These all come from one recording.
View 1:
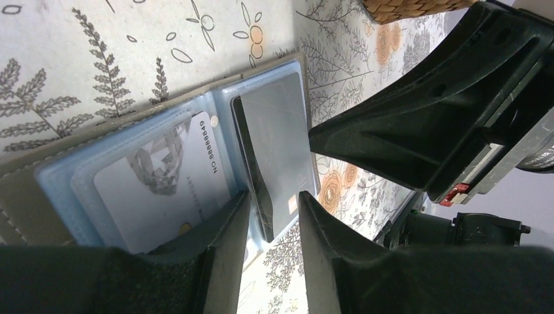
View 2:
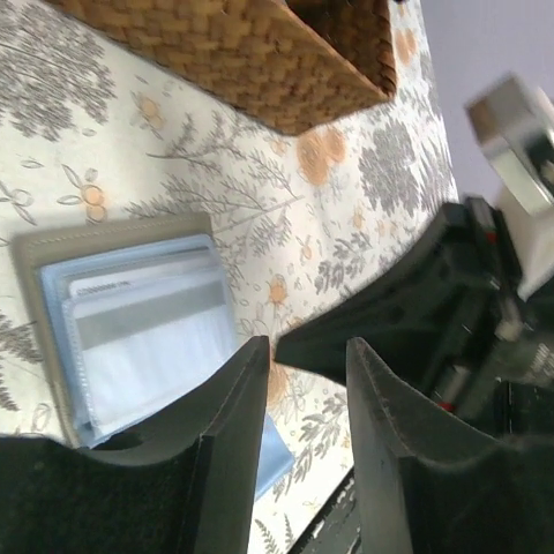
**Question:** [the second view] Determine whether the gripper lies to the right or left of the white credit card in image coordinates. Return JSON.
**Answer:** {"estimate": "right"}

